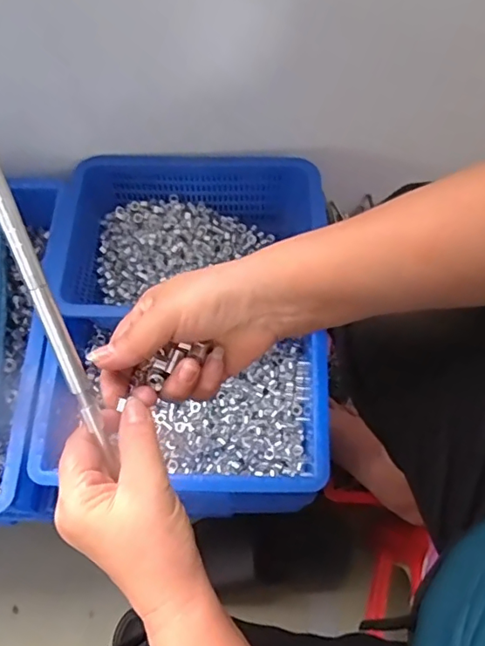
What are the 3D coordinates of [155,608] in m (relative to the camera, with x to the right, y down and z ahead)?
(-0.048, 0.157, 0.284)

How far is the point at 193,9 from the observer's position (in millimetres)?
566

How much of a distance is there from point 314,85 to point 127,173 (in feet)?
0.84

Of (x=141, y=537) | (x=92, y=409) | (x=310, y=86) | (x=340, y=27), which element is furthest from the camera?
(x=310, y=86)

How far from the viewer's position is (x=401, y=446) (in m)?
0.48

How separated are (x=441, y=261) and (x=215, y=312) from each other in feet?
0.46

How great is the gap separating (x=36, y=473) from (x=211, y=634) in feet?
1.01

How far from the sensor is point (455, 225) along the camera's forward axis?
31.8 cm

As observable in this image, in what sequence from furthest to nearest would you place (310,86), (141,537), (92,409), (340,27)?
(310,86), (340,27), (92,409), (141,537)

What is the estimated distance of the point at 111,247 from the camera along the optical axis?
69.4cm

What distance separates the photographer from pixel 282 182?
70.7 cm

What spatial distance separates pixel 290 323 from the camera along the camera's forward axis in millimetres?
349

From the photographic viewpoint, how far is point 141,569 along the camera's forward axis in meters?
0.29

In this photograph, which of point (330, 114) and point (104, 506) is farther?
point (330, 114)

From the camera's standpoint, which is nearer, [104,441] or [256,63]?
[104,441]

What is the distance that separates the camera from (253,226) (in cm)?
74.1

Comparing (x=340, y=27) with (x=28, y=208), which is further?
(x=28, y=208)

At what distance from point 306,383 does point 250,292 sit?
0.31 meters

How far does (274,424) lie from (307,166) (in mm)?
326

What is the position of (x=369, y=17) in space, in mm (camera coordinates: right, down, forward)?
(135, -325, 592)

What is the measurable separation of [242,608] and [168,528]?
0.54 metres

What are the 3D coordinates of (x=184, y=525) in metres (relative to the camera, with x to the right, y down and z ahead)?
(-0.033, 0.116, 0.298)

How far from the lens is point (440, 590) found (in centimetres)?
39.7
